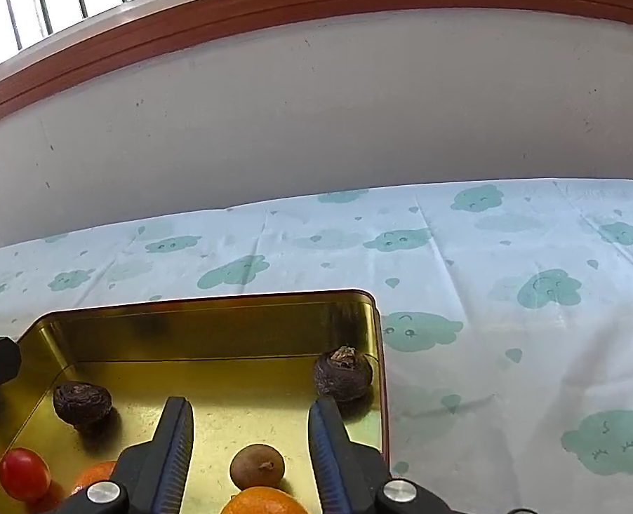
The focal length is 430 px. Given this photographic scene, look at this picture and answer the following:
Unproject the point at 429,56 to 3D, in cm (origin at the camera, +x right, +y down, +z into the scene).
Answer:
(16.4, -28.0, 54.5)

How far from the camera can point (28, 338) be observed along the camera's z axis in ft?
0.820

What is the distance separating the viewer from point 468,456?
0.619ft

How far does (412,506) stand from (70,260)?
52.8 cm

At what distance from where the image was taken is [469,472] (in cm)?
18.0

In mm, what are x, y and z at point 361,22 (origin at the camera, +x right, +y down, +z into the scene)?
(71, -323, 532)

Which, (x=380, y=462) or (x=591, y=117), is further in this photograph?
(x=591, y=117)

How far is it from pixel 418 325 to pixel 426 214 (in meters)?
0.186

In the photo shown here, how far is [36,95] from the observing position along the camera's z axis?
58.8cm

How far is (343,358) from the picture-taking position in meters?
0.233

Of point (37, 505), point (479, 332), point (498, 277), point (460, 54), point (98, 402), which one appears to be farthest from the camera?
point (460, 54)

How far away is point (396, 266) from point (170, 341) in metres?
0.193

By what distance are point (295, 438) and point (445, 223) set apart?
283mm

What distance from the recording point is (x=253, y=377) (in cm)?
25.9

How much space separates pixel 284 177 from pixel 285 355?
415 millimetres

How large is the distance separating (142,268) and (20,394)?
214 millimetres

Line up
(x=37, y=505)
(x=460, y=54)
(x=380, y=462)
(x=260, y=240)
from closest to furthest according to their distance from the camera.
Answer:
(x=380, y=462) < (x=37, y=505) < (x=260, y=240) < (x=460, y=54)

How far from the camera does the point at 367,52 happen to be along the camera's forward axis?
1.806 ft

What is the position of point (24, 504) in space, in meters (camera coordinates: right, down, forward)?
(-0.162, 0.139, 0.173)

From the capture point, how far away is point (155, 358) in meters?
0.280

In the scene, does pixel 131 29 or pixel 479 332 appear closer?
pixel 479 332

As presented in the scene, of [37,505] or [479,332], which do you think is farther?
[479,332]

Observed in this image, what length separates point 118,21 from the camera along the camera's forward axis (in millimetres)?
597
